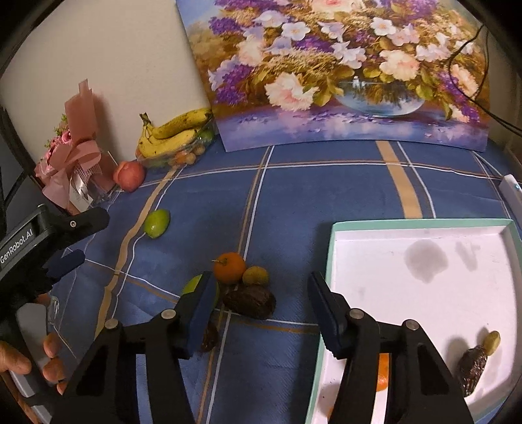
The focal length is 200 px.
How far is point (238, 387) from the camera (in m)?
0.143
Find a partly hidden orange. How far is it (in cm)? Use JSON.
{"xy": [229, 265], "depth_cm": 20.0}
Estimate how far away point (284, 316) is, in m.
0.178
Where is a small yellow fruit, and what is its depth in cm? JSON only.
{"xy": [256, 276], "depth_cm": 19.2}
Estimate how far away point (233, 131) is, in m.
0.353
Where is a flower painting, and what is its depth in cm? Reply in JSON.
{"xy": [289, 71], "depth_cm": 25.2}
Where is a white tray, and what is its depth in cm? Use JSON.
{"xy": [399, 276], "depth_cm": 16.1}
